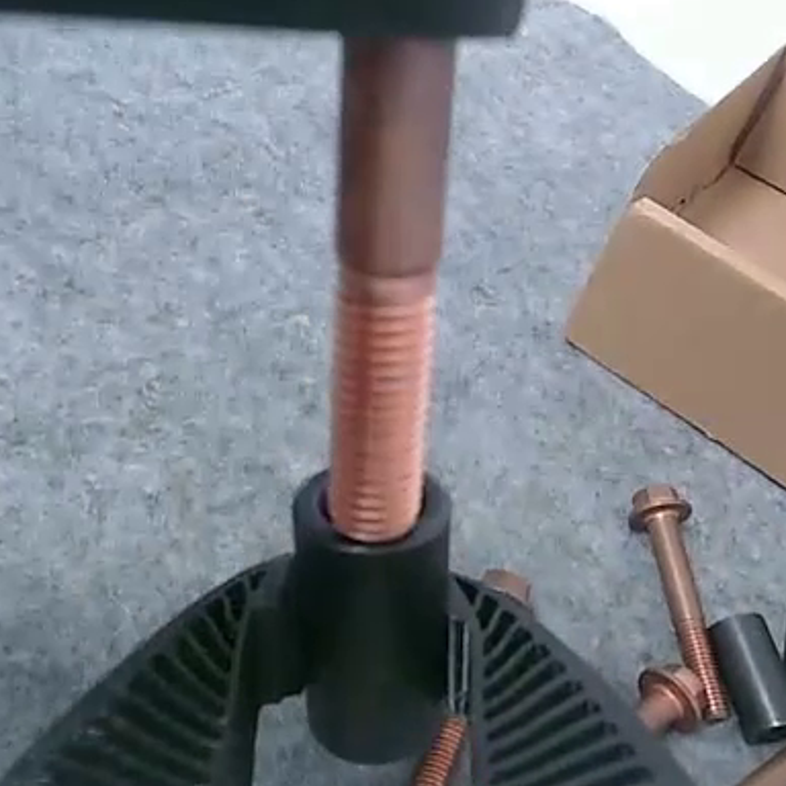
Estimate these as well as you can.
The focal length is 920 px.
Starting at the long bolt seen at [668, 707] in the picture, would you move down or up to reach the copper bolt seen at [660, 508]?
up
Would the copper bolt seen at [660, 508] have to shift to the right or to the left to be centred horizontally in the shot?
left
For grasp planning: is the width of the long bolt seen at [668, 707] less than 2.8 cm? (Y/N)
Y
